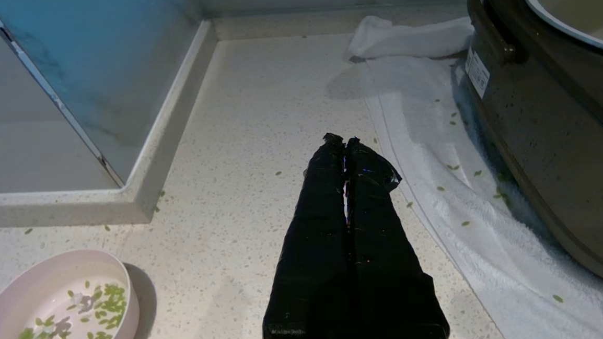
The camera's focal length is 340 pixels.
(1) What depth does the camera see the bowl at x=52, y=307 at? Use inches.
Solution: 12.1in.
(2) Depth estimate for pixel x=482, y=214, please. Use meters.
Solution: 0.352m.
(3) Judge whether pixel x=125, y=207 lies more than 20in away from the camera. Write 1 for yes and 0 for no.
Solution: 0
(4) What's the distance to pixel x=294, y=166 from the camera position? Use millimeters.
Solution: 426mm.
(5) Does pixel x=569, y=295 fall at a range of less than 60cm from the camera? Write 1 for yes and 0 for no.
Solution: 1
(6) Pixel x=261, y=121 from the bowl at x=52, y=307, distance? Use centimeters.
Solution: 31.6cm.
